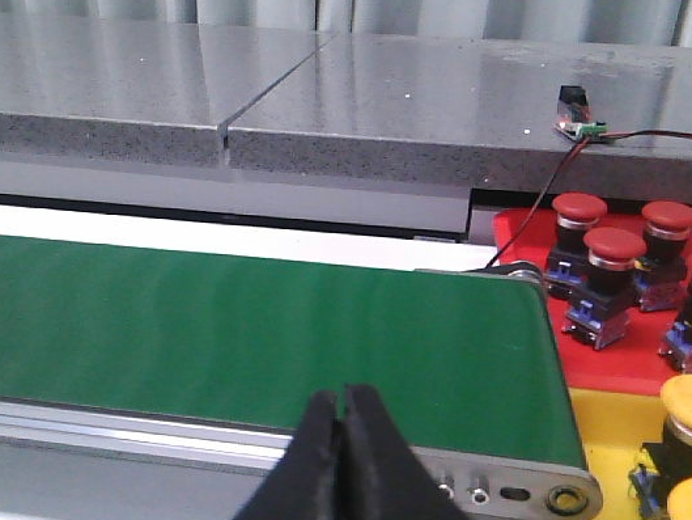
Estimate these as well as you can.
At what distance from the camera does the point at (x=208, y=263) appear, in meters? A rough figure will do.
0.39 meters or so.
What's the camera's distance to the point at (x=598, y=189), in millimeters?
Maybe 541 millimeters.
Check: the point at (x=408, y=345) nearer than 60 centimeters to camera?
Yes.
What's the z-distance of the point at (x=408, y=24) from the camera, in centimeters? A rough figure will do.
Estimated at 117 centimeters.
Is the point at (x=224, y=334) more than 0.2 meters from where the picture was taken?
Yes.
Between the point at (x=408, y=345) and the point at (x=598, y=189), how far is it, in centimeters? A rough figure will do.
Approximately 30 centimeters.
